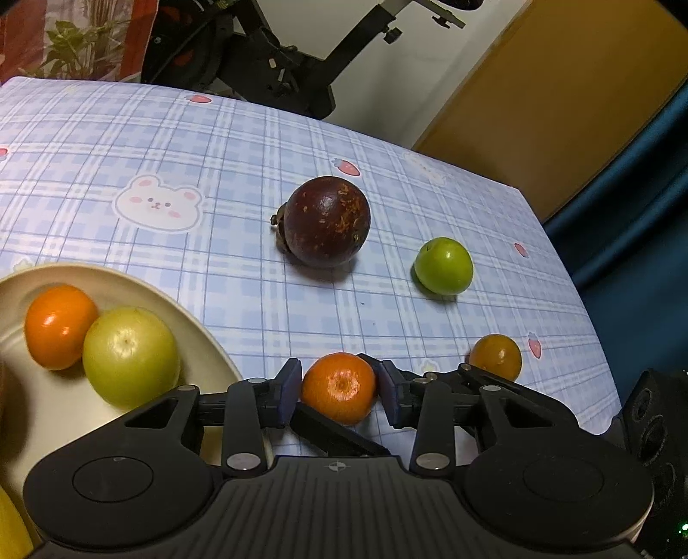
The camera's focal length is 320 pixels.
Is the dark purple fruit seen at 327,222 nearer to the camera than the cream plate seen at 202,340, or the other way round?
cream plate
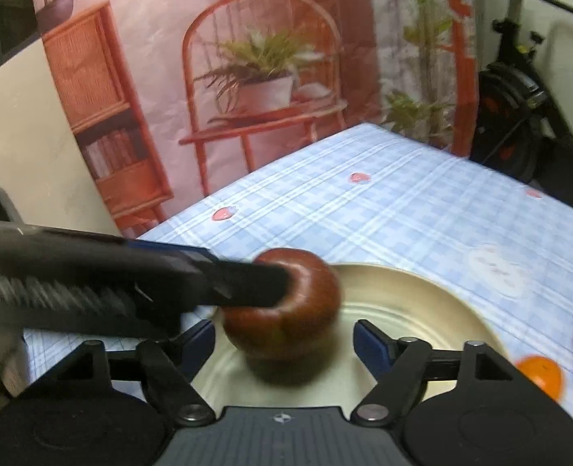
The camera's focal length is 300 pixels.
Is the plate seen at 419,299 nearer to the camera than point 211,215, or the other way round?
plate seen at 419,299
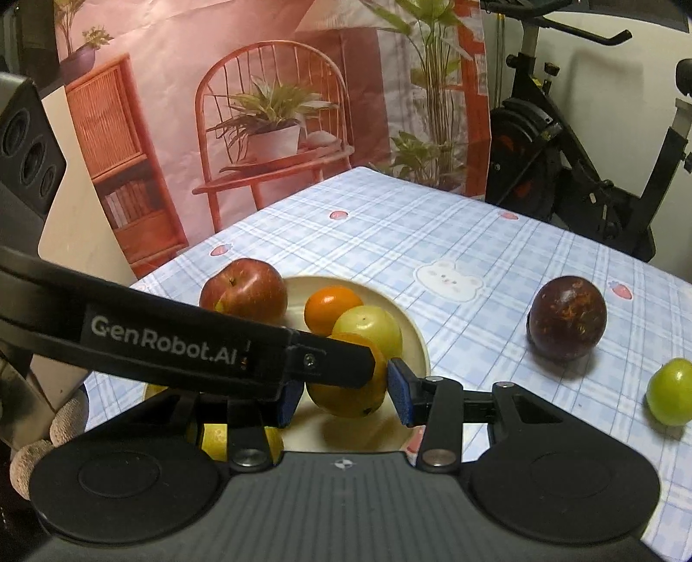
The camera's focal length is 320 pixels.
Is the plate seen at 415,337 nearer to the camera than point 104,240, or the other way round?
plate seen at 415,337
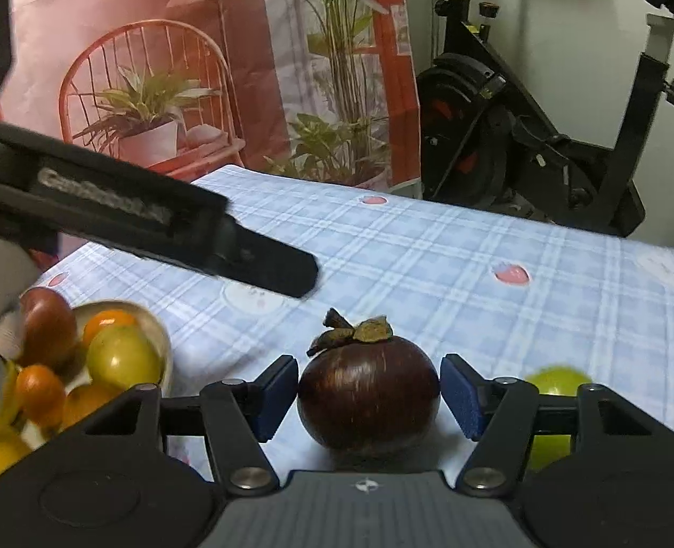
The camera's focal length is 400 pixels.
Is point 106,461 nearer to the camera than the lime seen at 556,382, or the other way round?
point 106,461
